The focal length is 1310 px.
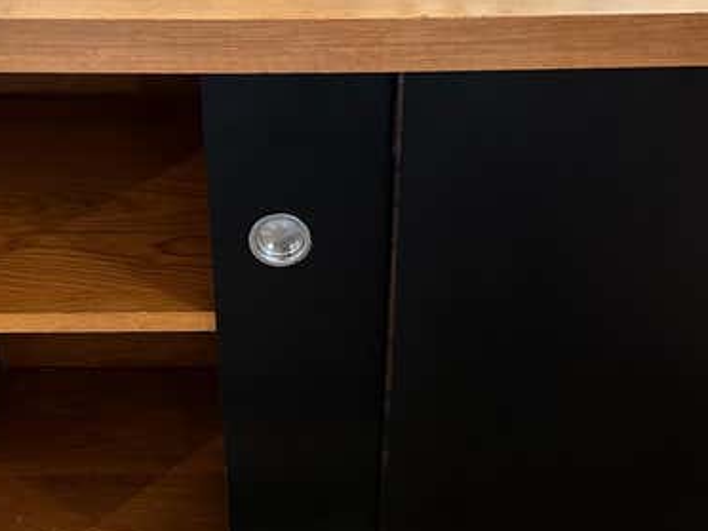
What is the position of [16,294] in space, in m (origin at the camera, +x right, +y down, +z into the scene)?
(-0.24, 0.02, 0.94)

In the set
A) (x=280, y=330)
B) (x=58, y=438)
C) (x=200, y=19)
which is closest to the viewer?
(x=200, y=19)

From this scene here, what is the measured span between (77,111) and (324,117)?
378mm

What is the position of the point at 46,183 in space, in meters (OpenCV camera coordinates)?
(-0.24, -0.06, 1.04)

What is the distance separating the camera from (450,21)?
770 millimetres

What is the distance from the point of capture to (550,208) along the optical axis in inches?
34.0

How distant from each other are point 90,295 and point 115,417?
1.29ft

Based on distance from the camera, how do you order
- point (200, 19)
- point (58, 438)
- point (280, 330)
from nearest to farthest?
point (200, 19)
point (280, 330)
point (58, 438)

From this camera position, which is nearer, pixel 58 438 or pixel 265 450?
pixel 265 450

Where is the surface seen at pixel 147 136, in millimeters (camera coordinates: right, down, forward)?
(-173, -108, 1099)

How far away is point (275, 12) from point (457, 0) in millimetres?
111

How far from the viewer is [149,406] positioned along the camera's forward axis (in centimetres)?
132

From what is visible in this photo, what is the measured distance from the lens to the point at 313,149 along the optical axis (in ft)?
2.74

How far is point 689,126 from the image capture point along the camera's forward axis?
32.5 inches

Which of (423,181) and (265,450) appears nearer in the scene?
(423,181)

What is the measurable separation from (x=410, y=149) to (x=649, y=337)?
0.24 m

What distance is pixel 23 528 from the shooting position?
1.19 metres

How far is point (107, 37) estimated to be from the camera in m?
0.78

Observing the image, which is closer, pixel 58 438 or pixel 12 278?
pixel 12 278

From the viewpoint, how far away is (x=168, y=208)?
102 centimetres

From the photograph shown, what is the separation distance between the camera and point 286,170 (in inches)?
33.2

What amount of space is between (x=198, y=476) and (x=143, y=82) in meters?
0.37

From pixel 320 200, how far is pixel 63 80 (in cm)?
39
